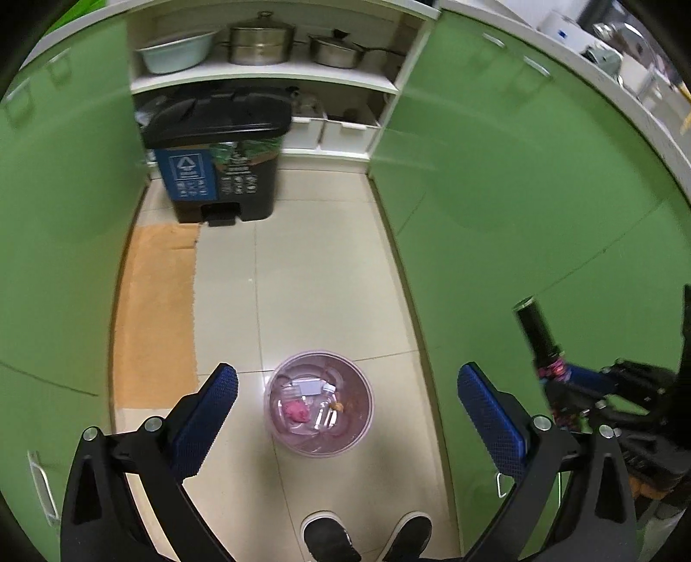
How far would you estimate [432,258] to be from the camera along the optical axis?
0.687 m

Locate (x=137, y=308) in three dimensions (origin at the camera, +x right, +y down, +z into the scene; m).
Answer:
(-0.622, 0.046, 0.601)

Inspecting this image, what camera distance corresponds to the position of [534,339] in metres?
0.152

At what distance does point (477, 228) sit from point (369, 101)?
0.841 m

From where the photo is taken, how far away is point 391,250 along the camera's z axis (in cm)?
92.5

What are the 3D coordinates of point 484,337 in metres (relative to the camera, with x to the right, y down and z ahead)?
(0.294, 0.096, 0.513)

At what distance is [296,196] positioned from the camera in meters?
0.926

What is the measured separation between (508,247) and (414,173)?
40.4cm

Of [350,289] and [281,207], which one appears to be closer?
[350,289]

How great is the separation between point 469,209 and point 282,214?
24.14 inches

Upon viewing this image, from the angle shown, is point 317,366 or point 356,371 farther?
point 317,366

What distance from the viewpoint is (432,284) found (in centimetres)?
69.8

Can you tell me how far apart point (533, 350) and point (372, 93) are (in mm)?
1171

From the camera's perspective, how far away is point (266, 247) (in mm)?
803

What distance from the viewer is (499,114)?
378mm

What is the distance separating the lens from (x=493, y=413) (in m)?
0.076

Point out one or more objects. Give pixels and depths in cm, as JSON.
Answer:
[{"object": "bin", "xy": [318, 404], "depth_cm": 60.4}]

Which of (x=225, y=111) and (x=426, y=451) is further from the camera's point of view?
(x=426, y=451)
